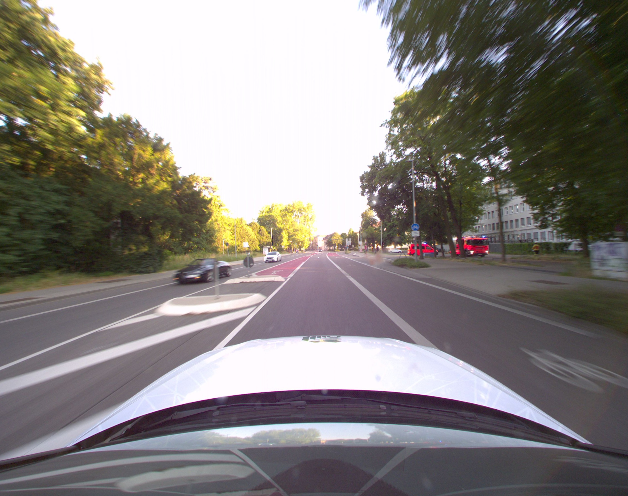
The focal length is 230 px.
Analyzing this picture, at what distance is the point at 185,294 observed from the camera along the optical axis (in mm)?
8920

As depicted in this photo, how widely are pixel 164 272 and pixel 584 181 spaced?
23989 millimetres

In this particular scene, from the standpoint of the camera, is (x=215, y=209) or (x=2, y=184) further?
(x=215, y=209)

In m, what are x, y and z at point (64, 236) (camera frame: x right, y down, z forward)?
(-14.97, -0.56, 13.86)

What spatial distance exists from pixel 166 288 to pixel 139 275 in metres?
8.60

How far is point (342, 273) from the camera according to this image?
1491 cm

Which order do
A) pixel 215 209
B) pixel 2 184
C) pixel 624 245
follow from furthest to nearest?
pixel 215 209, pixel 2 184, pixel 624 245

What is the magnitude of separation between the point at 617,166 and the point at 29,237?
2120 centimetres

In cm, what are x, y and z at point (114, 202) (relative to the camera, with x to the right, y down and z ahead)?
(-1182, -255, 1360)

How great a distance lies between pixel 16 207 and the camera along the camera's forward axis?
12.2m

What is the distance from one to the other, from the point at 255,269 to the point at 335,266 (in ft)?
22.4

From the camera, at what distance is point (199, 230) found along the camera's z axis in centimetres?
2085

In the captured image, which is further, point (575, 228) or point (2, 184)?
point (575, 228)

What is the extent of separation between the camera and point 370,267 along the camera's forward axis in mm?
19203

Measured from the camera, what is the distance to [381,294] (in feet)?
25.7

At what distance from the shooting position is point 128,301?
8.31 metres

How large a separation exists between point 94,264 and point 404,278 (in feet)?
77.8

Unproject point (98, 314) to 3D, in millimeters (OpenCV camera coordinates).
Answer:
(-5857, 1800, 6266)

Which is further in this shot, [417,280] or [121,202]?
[121,202]

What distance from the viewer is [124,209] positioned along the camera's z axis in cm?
1378

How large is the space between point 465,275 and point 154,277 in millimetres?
19677

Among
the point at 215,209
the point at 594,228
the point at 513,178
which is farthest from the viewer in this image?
the point at 215,209

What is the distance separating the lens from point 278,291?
8691 mm
